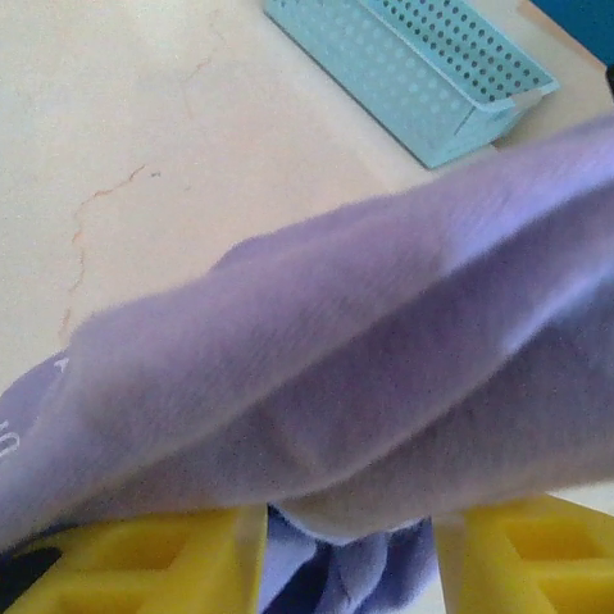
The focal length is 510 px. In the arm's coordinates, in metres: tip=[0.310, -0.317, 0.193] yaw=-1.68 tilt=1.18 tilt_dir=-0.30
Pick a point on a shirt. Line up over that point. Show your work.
Shirt: at (354, 371)
Spot straight below the gripper: (350, 493)
Gap right in the picture ~ -0.017 m
Gap up in the picture ~ 0.000 m
Picture right, in the arm's axes = (cos(yaw), sin(yaw)) = (cos(-1.68), sin(-1.68)) = (-0.109, -0.994)
Picture up, in the arm's axes = (-sin(yaw), cos(yaw)) = (0.994, -0.109)
Move = gap right * picture right + gap up * picture up = -0.017 * (-0.109, -0.994) + 0.000 * (0.994, -0.109) = (0.002, 0.017) m
Goal = tip + move = (0.310, -0.317) + (0.002, 0.017) = (0.312, -0.300) m
Length of the move = sqrt(0.002**2 + 0.017**2) = 0.017 m
Lined up already (within 0.02 m)? 0.017 < 0.02, so yes
